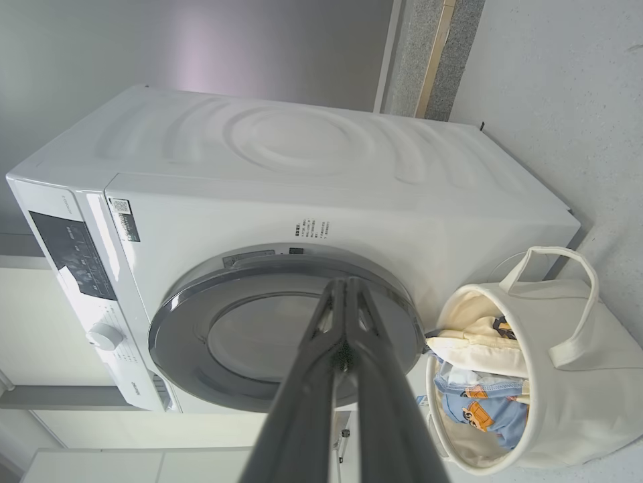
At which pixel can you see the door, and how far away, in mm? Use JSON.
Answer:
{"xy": [281, 335], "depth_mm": 642}

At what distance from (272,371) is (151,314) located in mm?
268

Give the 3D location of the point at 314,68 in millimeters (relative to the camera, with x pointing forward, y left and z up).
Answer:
(1193, 27, 630)

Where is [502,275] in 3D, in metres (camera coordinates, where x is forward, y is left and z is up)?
(0.542, -0.309, -0.058)

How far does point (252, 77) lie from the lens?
3.964ft

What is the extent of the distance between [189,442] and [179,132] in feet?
7.860

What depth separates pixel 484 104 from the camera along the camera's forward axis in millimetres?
811

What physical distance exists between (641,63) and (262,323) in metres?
0.722

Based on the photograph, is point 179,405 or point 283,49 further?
point 283,49

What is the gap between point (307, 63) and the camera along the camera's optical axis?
118.5 centimetres

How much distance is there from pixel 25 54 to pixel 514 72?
60.51 inches

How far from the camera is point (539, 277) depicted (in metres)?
0.541

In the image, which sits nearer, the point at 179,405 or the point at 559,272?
the point at 559,272

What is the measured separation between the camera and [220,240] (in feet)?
1.551

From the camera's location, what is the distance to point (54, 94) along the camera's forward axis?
47.96 inches

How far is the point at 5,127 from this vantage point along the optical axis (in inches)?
50.19

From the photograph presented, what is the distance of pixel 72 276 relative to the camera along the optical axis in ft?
1.686

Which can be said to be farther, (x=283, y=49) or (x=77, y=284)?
(x=283, y=49)
